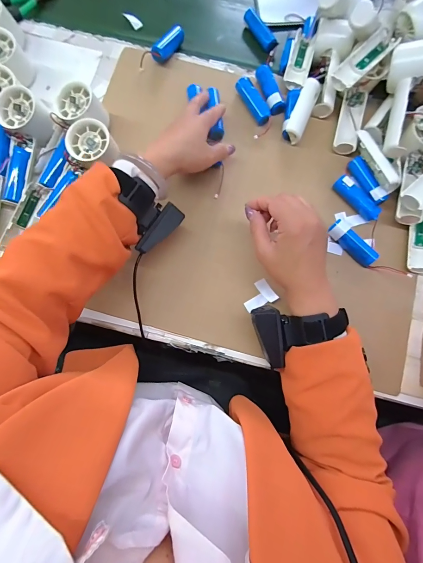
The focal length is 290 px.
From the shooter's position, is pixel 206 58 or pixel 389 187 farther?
pixel 206 58

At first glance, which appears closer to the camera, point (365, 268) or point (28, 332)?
point (28, 332)

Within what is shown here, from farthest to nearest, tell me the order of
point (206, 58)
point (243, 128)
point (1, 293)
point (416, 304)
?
point (206, 58)
point (243, 128)
point (416, 304)
point (1, 293)

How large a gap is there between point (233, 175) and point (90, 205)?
8.56 inches

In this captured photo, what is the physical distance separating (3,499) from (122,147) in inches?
16.32

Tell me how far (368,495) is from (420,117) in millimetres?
449

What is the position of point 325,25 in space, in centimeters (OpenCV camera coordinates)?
(16.9, -37.9, 43.5)

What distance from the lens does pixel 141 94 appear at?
1.489 feet

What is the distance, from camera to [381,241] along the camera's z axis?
1.362ft

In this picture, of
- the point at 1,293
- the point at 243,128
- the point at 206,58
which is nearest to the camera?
the point at 1,293

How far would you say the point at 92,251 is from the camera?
0.292 meters

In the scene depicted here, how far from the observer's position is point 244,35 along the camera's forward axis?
0.501 metres

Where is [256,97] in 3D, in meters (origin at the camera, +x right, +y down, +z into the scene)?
(0.065, -0.268, 0.427)

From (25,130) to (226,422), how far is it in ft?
1.482

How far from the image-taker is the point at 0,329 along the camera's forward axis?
24.7cm

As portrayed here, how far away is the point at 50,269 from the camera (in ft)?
0.882

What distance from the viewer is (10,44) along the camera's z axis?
16.65 inches

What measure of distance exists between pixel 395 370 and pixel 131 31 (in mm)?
656

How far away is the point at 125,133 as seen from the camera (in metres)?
0.438

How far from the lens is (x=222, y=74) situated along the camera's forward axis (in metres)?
0.463

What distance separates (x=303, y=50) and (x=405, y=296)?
0.404m

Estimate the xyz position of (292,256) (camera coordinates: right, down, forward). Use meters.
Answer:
(0.086, -0.027, 0.312)
